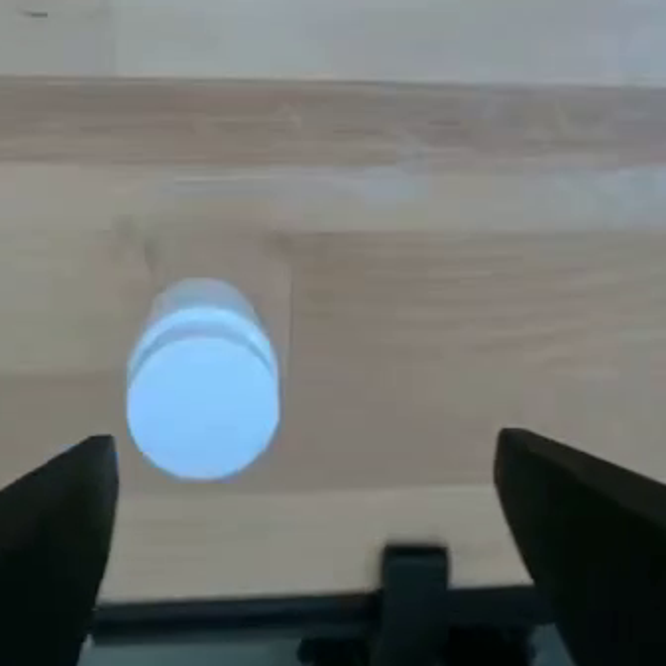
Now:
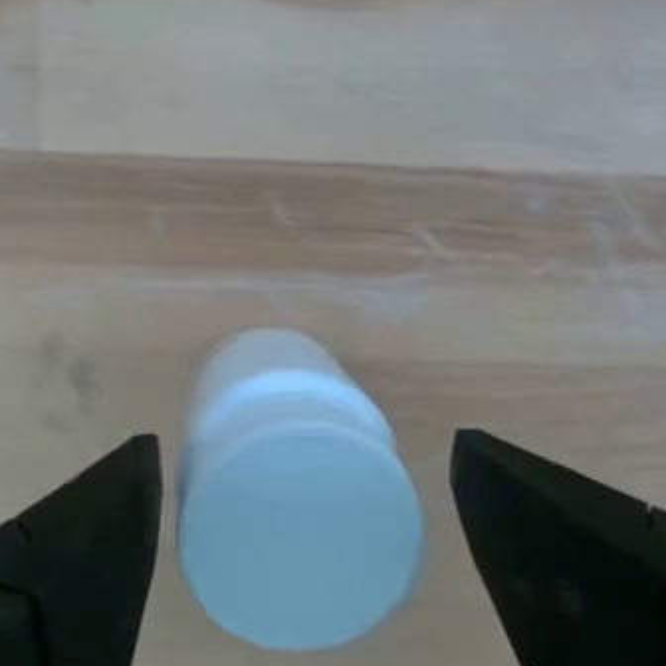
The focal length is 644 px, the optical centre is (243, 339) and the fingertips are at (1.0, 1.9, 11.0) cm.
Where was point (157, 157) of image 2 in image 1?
[203, 79]
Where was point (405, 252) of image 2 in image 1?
[390, 149]
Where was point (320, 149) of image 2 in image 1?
[326, 69]
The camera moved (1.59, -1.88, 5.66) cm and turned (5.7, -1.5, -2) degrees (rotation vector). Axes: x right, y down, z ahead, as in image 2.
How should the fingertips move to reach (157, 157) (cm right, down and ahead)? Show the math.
Same point in image 1: (203, 79)
Lens distortion: small
With the camera's turn undone = (203, 79) rotated by (-5.7, 1.5, 2) degrees = (229, 150)
Shift in x = 229 − 157 = 72 px
Pixels from centre = 229 − 243 = -14 px
Depth = (focal length × move right − pixels from centre × move ahead) ÷ shift = (644 × 1.59 − (-14) × 5.66) ÷ 72 = (1023.96 − (-79.24)) ÷ 72 = 1103.2 ÷ 72 = 15.3 cm
Right of the camera = (x − centre x) × depth ÷ focal length = (157 − 243) × 15.3 ÷ 644 = -2.0 cm
Down from the camera = (y − centre y) × depth ÷ focal length = (157 − 339) × 15.3 ÷ 644 = -4.3 cm
Offset = (right, down, depth) − fingertips = (-2.0, -4.3, 15.3) − (1.0, 1.9, 11.0) = (-3.0, -6.2, 4.3) cm
Between the fingers? no
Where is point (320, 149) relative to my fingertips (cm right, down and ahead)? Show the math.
Same point in image 1: (326, 69)
Lens distortion: small
With the camera's turn undone = (326, 69) rotated by (-5.7, 1.5, 2) degrees = (348, 144)
Shift in x = 348 − 320 = 28 px
Pixels from centre = 348 − 243 = 105 px
Depth = (focal length × move right − pixels from centre × move ahead) ÷ shift = (644 × 1.59 − 105 × 5.66) ÷ 28 = (1023.96 − 594.3) ÷ 28 = 429.66 ÷ 28 = 15.3 cm
Right of the camera = (x − centre x) × depth ÷ focal length = (320 − 243) × 15.3 ÷ 644 = 1.8 cm
Down from the camera = (y − centre y) × depth ÷ focal length = (149 − 339) × 15.3 ÷ 644 = -4.5 cm
Offset = (right, down, depth) − fingertips = (1.8, -4.5, 15.3) − (1.0, 1.9, 11.0) = (0.8, -6.4, 4.3) cm
Between the fingers? no
